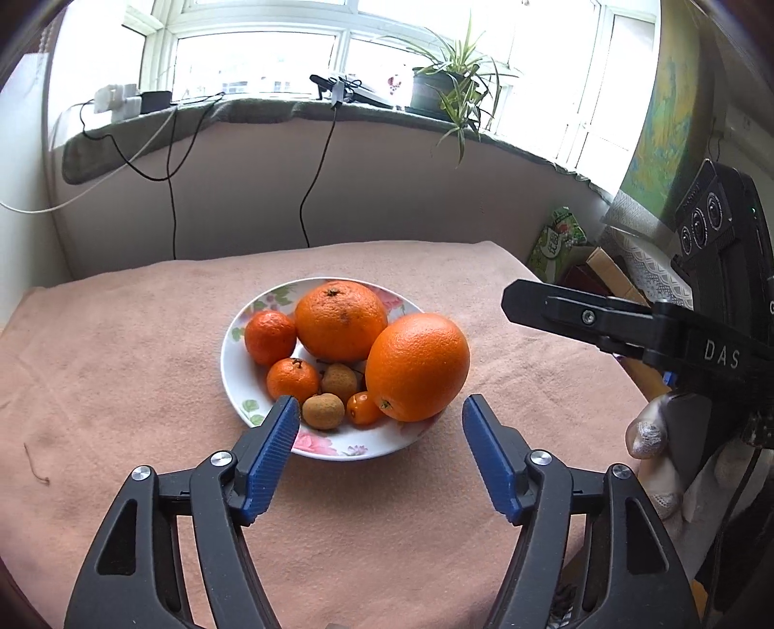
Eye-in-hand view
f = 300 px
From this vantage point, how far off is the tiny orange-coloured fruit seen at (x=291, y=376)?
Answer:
18.7 centimetres
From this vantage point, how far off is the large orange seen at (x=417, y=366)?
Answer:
16.2 centimetres
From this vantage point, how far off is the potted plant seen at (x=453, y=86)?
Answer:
39.1 centimetres
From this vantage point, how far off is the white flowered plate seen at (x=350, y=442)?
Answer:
17.4 centimetres
